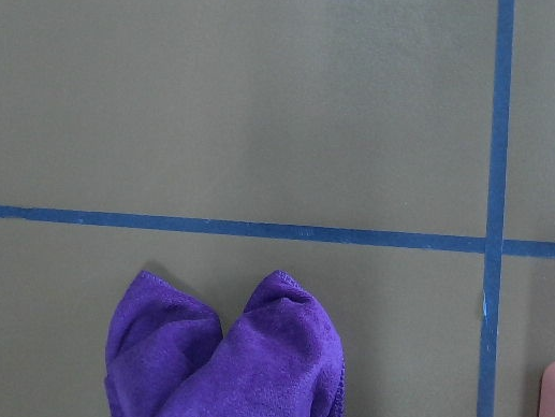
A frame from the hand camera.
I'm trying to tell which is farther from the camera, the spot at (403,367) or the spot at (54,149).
spot at (54,149)
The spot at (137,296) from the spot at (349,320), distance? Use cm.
14.6
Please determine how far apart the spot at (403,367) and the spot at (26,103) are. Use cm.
33.9
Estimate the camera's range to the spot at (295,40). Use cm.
34.6
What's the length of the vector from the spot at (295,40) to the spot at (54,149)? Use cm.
20.0
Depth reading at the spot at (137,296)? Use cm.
34.6
